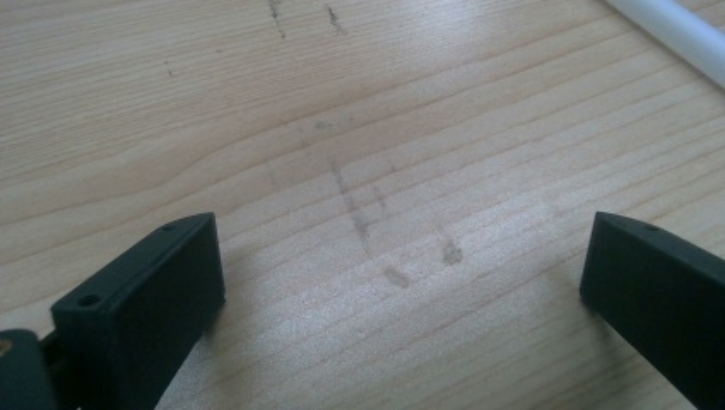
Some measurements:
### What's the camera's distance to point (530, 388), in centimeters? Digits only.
9.1

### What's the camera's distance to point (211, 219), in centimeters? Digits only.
8.1

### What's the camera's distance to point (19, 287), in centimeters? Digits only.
10.1

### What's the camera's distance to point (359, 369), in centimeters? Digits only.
9.3

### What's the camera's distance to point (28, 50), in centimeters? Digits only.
13.8

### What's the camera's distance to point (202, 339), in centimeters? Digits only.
9.6

